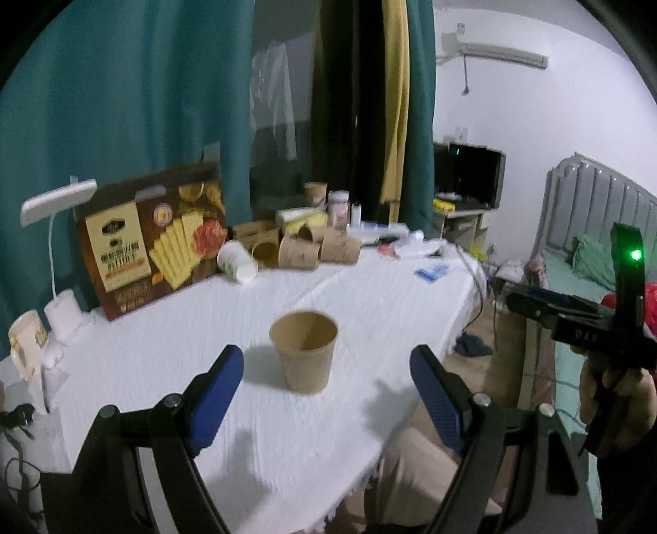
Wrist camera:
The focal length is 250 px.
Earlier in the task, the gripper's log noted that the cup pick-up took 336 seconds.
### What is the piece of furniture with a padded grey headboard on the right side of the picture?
A bed

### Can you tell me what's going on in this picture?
A two-fingered gripper is held in front of a white-covered table with paper cups and a food box on it, with a bed in the background and a hand holding another device at the right.

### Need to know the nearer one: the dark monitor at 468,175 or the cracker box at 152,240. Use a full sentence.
Of the dark monitor at 468,175 and the cracker box at 152,240, the lower depth value goes to the cracker box.

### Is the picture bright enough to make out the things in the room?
Yes, the room is lit well enough to make out most things clearly.

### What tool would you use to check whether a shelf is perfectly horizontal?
A spirit level

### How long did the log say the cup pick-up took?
336 seconds

